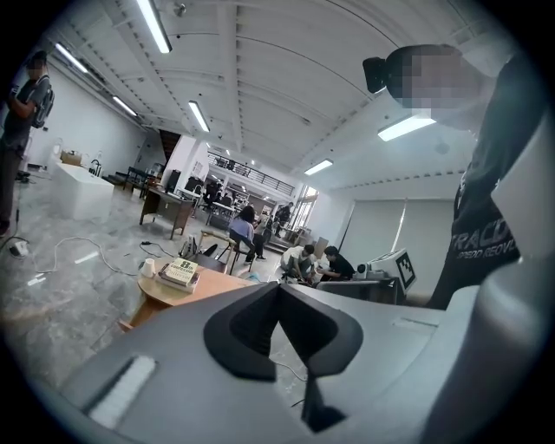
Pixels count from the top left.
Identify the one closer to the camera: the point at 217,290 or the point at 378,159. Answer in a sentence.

The point at 217,290 is closer to the camera.

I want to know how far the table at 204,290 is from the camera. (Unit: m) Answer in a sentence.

It's about 0.75 meters away.

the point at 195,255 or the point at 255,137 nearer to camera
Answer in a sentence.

That's the point at 195,255.

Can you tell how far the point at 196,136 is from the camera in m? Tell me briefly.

Roughly 3.72 meters from the viewpoint.

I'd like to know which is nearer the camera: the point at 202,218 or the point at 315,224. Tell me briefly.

The point at 202,218, by the look of it.

